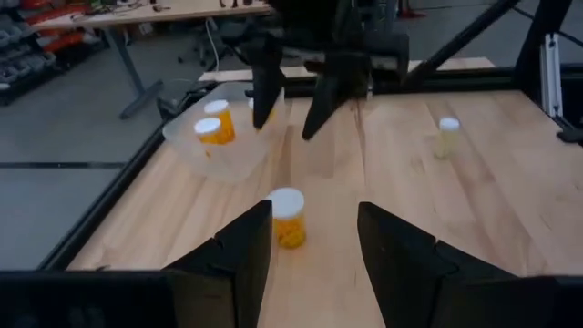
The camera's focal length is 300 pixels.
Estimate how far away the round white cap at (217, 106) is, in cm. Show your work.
Actual size ≈ 4.6 cm
Edges: (204, 109), (228, 105)
Size in the image = √((228 − 204)² + (109 − 105)²) = 24 px
Depth = focal length × actual size / size in the image = 300 × 4.6 / 24 = 57.5 cm
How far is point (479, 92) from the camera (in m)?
0.61
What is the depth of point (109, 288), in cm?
3.5
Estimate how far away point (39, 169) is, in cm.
229.2
